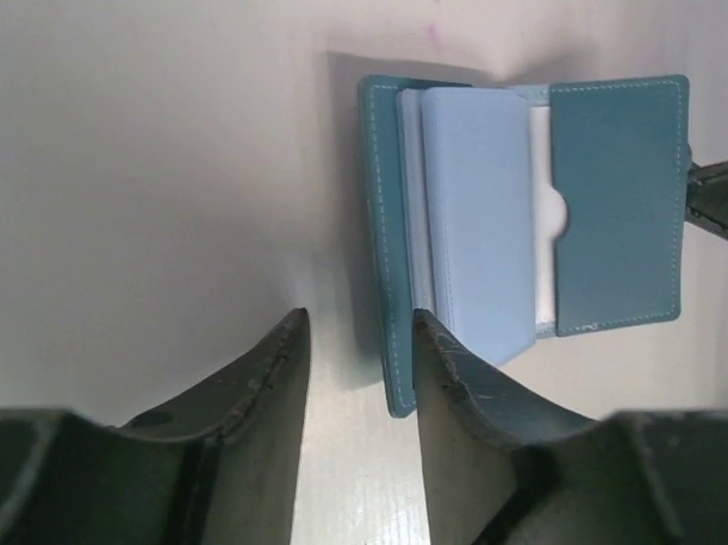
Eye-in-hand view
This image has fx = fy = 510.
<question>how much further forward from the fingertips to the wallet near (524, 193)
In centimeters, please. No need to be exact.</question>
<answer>It's 6 cm.</answer>
